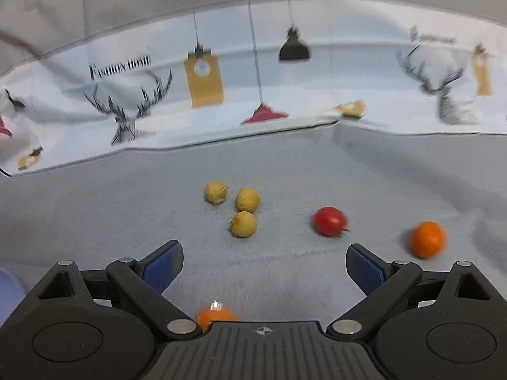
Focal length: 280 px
Query: Always grabbing the leftmost remaining item in view, which of the cherry tomato at [328, 222] or the orange at [425, 239] gets picked second?
(A) the cherry tomato (B) the orange
Result: B
Query: Which side of the image, left or right, is nearer to the orange at [425, 239]?
(A) right (B) left
Result: A
